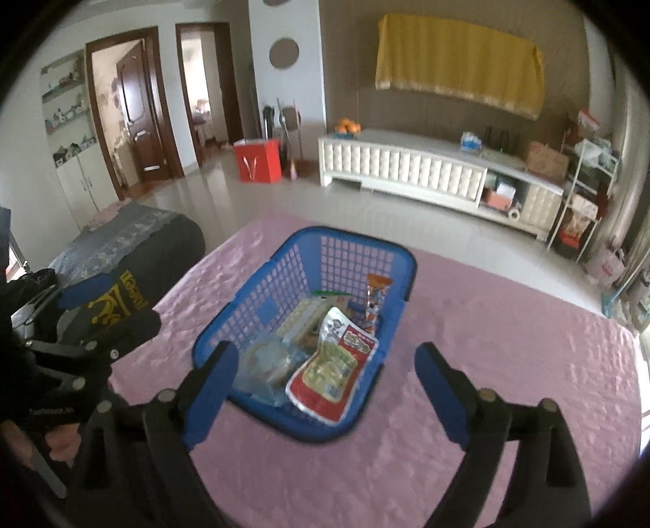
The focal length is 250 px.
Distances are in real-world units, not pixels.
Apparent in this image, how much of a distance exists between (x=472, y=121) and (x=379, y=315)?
167.7 centimetres

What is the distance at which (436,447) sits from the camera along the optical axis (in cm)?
23.1

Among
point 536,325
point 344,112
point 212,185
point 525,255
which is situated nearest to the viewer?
point 536,325

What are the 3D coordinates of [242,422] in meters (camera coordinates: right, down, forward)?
(-0.108, 0.192, 0.270)

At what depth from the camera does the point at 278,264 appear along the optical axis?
1.061ft

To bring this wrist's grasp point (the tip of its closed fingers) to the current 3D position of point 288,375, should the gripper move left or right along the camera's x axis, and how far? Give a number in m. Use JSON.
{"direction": "left", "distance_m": 0.040}

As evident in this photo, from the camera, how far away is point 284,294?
0.35 meters

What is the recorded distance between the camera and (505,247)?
1187 mm

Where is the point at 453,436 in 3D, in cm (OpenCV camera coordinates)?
(4.6, 5.7, 6.6)

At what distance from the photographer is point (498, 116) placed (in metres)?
1.09

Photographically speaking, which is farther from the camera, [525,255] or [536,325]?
[525,255]

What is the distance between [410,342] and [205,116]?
4387mm

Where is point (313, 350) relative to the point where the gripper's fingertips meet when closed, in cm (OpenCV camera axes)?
(-1.5, 5.2, 15.3)

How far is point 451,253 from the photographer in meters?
1.18

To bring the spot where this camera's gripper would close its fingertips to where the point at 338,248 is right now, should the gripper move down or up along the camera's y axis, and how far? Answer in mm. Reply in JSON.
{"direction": "up", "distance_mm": 75}

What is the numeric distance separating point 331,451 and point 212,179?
2.53 m

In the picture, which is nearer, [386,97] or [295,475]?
[295,475]

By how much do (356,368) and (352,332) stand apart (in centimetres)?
5.1

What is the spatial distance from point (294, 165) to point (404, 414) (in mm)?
1979

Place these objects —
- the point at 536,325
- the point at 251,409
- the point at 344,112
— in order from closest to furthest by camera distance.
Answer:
the point at 251,409 → the point at 536,325 → the point at 344,112

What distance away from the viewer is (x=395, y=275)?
330 mm

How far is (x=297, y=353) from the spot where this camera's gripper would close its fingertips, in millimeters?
140

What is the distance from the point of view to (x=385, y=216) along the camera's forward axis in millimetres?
1437

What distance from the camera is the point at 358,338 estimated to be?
0.32 meters

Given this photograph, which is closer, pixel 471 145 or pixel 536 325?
pixel 536 325

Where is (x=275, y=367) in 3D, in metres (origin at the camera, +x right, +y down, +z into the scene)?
(-0.052, 0.095, 0.241)

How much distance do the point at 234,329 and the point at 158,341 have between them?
22.3 cm
